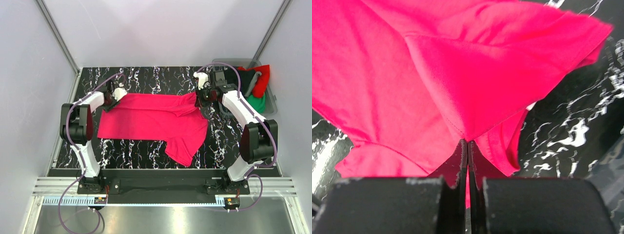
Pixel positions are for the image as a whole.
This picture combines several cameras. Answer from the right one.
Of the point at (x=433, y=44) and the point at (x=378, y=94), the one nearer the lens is the point at (x=433, y=44).
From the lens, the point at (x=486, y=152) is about 10.6 inches away.
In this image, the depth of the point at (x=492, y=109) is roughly 7.7 inches.
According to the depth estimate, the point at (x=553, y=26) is 8.7 inches from the camera.
